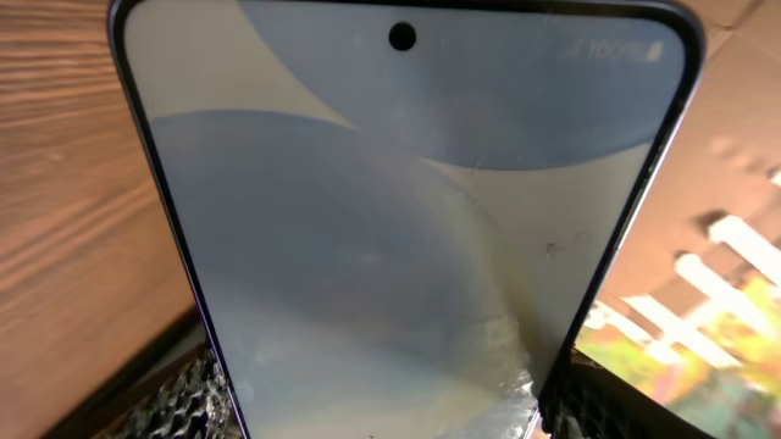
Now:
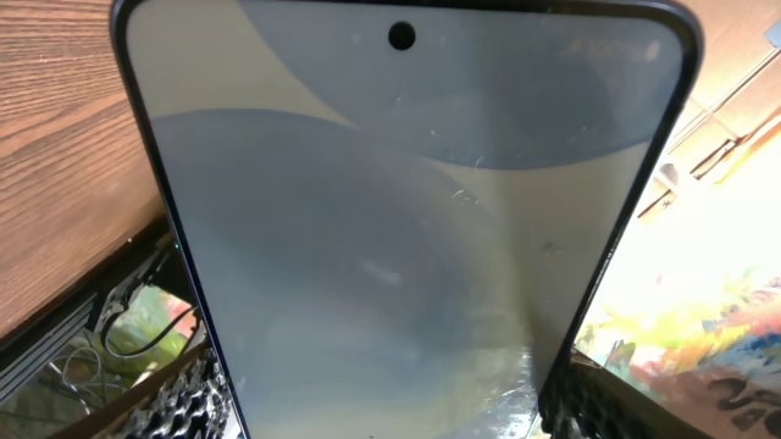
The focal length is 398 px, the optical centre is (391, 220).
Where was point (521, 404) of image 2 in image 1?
moved
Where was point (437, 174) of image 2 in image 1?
moved
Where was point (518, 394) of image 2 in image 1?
moved
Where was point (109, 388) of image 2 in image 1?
hidden
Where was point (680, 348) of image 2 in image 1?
out of view
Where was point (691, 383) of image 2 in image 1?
out of view
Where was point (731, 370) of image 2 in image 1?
out of view
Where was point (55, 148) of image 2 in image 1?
hidden
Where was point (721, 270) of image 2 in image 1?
out of view
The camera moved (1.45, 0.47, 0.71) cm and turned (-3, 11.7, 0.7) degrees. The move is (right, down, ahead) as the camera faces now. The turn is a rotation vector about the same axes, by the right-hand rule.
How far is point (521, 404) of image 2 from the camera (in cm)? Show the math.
Match in image 1: it moved, so can't triangulate
Depth ≈ 9.1 cm
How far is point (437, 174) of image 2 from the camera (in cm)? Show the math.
Match in image 1: it moved, so can't triangulate
Depth ≈ 6.5 cm
